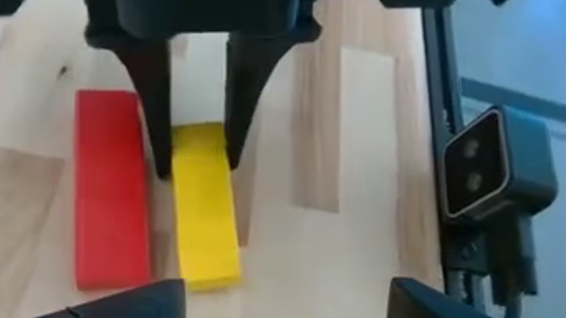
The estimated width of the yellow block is 25 mm.
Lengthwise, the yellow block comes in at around 78 mm.
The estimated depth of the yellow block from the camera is 229 mm.
